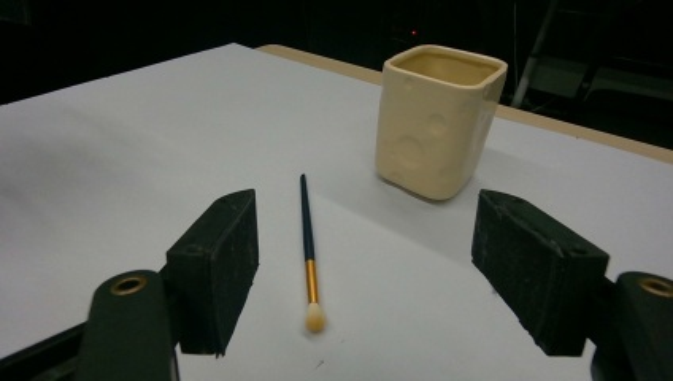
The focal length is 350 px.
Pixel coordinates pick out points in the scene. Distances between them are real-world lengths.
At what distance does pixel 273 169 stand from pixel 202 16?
4.428 ft

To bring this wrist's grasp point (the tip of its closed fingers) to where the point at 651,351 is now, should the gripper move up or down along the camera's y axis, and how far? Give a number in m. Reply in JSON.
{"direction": "down", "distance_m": 0.017}

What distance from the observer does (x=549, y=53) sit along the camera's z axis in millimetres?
1454

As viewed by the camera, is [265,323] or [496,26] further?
[496,26]

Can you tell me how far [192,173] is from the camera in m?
0.335

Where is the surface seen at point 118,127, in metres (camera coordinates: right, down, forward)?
(-0.255, -0.073, 0.402)

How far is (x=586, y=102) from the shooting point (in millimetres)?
1001

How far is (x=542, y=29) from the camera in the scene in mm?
1393

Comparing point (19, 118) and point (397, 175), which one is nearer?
point (397, 175)

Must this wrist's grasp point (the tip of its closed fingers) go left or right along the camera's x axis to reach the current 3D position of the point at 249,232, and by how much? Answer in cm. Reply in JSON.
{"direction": "left", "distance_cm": 3.1}

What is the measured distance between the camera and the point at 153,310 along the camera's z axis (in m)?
0.058

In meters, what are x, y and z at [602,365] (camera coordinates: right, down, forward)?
(0.048, 0.032, 0.062)

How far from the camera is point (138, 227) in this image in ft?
0.907

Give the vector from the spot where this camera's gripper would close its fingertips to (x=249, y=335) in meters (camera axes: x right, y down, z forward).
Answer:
(-0.060, 0.082, 0.095)

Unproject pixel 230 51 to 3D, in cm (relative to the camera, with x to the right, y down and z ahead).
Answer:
(-19.0, -25.1, 62.5)

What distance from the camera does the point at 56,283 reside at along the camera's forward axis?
0.765 ft

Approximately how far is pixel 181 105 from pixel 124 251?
10.09 inches

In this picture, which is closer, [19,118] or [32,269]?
[32,269]

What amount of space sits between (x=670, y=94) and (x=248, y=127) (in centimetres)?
147.2

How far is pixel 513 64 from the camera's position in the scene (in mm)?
1715

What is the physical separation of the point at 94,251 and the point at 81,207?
6.2cm

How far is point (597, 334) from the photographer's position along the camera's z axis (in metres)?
0.066

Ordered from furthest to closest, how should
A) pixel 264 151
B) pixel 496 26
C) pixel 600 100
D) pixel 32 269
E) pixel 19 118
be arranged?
pixel 496 26 → pixel 600 100 → pixel 19 118 → pixel 264 151 → pixel 32 269

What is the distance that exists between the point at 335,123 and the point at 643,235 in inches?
12.32

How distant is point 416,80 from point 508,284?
198 millimetres

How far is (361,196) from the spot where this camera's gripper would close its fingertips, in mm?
201

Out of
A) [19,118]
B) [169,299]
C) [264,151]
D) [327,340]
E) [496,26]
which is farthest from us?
[496,26]
